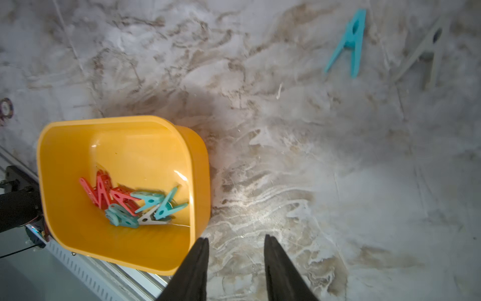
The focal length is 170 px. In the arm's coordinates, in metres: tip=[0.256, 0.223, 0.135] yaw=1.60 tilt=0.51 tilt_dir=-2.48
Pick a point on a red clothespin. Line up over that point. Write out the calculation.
Red clothespin: at (121, 193)
Where the gripper would land: (268, 187)
Gap right in the image ≈ -0.225 m
Gap up in the image ≈ -0.023 m
Image right, in the arm's axes = (cos(yaw), sin(yaw)) = (cos(1.60), sin(1.60)) = (-0.029, 1.000)
Image up, in the arm's axes = (-sin(yaw), cos(yaw)) = (-1.000, -0.029)
Move = gap right × image right + gap up × image up = -0.225 × (-0.029, 1.000) + (-0.023) × (-1.000, -0.029) = (0.030, -0.224) m
Goal = tip + move = (0.256, 0.223) + (0.030, -0.224) = (0.286, -0.001) m
Distance to move = √(0.030² + (-0.224)²) = 0.226 m
Lined up to begin with (within 0.02 m)? 0.226 ≥ 0.02, so no
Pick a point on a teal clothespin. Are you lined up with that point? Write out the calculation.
Teal clothespin: at (351, 41)
Where the gripper would land: (268, 187)
Gap right in the image ≈ 0.079 m
Gap up in the image ≈ 0.144 m
Image right, in the arm's axes = (cos(yaw), sin(yaw)) = (cos(1.60), sin(1.60)) = (-0.029, 1.000)
Image up, in the arm's axes = (-sin(yaw), cos(yaw)) = (-1.000, -0.029)
Move = gap right × image right + gap up × image up = 0.079 × (-0.029, 1.000) + 0.144 × (-1.000, -0.029) = (-0.146, 0.075) m
Goal = tip + move = (0.256, 0.223) + (-0.146, 0.075) = (0.110, 0.298) m
Distance to move = √((-0.146)² + 0.075²) = 0.164 m
Lined up (within 0.02 m)? 0.164 ≥ 0.02, so no
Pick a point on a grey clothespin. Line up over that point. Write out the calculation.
Grey clothespin: at (430, 49)
Where the gripper would land: (268, 187)
Gap right in the image ≈ 0.141 m
Gap up in the image ≈ 0.130 m
Image right, in the arm's axes = (cos(yaw), sin(yaw)) = (cos(1.60), sin(1.60)) = (-0.029, 1.000)
Image up, in the arm's axes = (-sin(yaw), cos(yaw)) = (-1.000, -0.029)
Move = gap right × image right + gap up × image up = 0.141 × (-0.029, 1.000) + 0.130 × (-1.000, -0.029) = (-0.134, 0.137) m
Goal = tip + move = (0.256, 0.223) + (-0.134, 0.137) = (0.122, 0.360) m
Distance to move = √((-0.134)² + 0.137²) = 0.192 m
Lined up to begin with (within 0.02 m)? 0.192 ≥ 0.02, so no
